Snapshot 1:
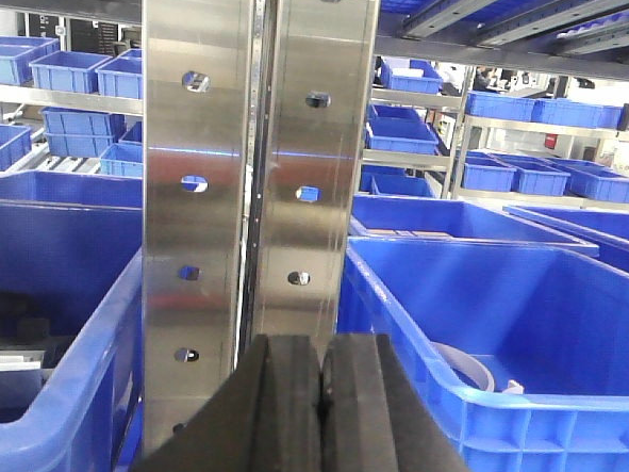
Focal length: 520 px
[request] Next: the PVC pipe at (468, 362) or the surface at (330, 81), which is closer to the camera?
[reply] The surface at (330, 81).
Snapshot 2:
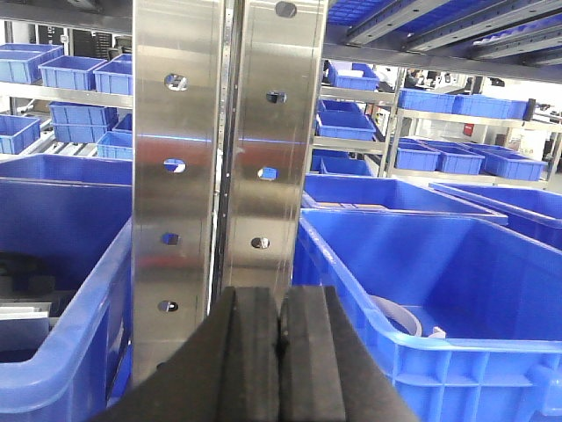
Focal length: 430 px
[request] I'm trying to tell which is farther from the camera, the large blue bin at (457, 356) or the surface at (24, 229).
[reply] The surface at (24, 229).
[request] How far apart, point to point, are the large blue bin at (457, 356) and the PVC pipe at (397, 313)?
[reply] Roughly 37.8 centimeters.
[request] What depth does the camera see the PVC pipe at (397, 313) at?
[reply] Roughly 65.7 centimeters.
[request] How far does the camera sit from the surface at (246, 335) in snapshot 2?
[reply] Roughly 9.3 centimeters.
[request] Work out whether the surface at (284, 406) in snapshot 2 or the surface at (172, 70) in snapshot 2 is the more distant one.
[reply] The surface at (172, 70) in snapshot 2.
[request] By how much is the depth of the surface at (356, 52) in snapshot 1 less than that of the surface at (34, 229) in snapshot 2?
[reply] 36.2 centimeters.
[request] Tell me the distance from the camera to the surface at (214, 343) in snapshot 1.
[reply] Roughly 27.5 centimeters.
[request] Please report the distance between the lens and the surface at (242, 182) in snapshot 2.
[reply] Roughly 28.1 centimeters.
